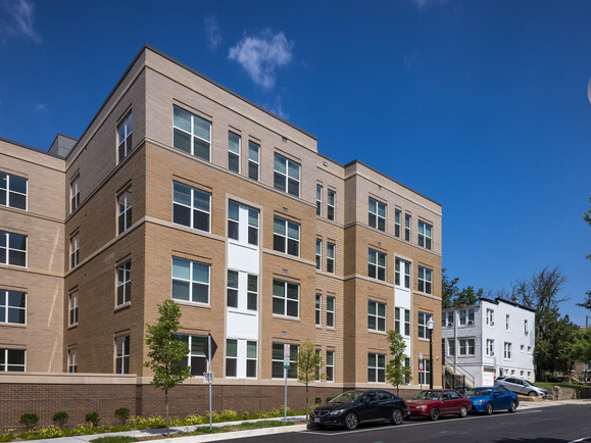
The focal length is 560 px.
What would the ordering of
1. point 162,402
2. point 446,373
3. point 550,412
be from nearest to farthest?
1. point 162,402
2. point 550,412
3. point 446,373

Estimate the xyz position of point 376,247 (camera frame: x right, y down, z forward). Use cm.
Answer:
(526, 170, 3667)

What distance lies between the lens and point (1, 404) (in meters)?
18.3

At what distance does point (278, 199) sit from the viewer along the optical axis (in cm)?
2936

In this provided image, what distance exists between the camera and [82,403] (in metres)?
20.3

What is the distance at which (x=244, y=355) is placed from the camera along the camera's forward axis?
2621 centimetres

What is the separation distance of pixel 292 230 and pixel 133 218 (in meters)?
9.03

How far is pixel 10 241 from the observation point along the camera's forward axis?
3040 centimetres

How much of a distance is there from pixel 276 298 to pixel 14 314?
545 inches

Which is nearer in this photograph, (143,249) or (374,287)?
(143,249)

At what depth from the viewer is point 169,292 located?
23.3 meters

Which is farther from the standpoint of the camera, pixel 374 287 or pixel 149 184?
pixel 374 287

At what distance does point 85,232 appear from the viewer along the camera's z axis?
2983 cm

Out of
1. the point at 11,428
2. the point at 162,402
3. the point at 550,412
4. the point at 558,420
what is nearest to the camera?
the point at 11,428

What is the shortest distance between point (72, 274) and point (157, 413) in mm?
12380

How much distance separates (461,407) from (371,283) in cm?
1057

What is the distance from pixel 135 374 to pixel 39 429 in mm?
4080

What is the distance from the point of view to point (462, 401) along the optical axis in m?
27.1

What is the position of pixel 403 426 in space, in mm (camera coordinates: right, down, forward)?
(4308, 8145, 22389)

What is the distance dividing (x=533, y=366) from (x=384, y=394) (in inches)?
1681

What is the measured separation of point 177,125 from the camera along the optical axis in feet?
82.6

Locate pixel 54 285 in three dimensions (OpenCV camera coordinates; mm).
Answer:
(-13553, 3590, 31963)

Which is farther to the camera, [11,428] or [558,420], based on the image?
[558,420]
